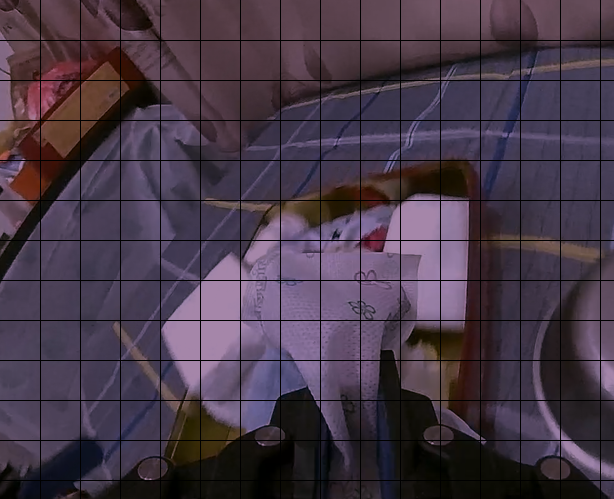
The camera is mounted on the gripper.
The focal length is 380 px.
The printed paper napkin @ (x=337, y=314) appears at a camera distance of 0.100 meters.
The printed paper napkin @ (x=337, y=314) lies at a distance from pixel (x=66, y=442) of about 1.024 meters.
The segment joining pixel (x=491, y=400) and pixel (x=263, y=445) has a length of 0.147 meters.
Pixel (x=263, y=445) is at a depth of 0.072 meters.
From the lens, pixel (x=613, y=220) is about 0.184 meters away.
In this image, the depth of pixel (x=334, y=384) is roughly 0.088 meters.
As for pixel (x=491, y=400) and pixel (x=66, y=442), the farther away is pixel (x=66, y=442).
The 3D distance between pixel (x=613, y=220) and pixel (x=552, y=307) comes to 0.075 meters.
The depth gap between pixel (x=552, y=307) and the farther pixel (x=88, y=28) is 0.595 meters.
